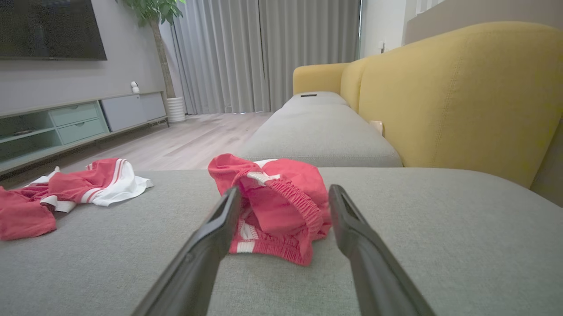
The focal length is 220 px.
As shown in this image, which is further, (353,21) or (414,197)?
(353,21)

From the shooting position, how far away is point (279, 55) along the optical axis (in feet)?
11.654

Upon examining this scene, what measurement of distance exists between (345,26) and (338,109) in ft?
9.192

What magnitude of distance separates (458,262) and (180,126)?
3438 mm

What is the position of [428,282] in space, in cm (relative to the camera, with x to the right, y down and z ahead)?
(14.6, 10.7, 21.1)

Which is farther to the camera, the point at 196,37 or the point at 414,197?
the point at 196,37

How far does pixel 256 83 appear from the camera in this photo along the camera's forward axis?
3784mm

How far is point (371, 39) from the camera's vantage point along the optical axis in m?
2.473

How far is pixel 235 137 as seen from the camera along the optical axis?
2345mm

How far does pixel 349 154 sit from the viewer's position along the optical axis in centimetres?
67.4

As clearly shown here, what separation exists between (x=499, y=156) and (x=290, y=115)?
2.825ft

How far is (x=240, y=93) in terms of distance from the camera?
389.3 centimetres

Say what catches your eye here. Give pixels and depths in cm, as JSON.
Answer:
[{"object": "elastic waistband", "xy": [299, 201], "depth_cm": 20.2}]

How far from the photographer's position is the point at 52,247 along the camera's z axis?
288 mm

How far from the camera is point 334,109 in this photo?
1290mm

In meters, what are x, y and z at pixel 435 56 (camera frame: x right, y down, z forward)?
(0.412, -0.319, 0.564)

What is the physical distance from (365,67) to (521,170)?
3.957 feet

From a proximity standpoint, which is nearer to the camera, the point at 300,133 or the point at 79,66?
the point at 300,133
